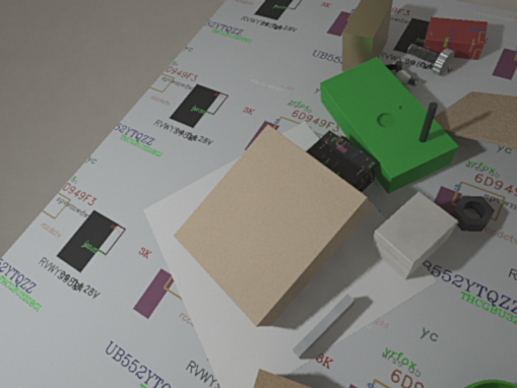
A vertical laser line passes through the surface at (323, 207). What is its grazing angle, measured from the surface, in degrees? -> 74 deg
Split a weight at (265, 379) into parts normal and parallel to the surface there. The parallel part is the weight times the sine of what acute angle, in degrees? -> 26 deg
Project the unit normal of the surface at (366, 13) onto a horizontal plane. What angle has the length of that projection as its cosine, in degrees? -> 90 deg
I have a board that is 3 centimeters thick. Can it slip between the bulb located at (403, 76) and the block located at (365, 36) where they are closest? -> Yes
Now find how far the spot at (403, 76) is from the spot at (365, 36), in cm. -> 9 centimeters
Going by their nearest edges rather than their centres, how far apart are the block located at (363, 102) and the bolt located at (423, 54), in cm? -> 6 centimeters
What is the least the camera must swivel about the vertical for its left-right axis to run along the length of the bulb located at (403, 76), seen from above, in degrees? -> 41 deg
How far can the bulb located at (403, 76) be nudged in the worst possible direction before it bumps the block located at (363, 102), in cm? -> 2 centimeters
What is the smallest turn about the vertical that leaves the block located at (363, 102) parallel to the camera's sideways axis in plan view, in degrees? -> 67 deg
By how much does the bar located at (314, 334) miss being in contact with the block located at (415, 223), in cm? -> 7 centimeters
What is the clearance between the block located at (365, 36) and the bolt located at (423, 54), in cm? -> 4 centimeters
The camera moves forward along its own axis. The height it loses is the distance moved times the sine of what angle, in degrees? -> 59 deg
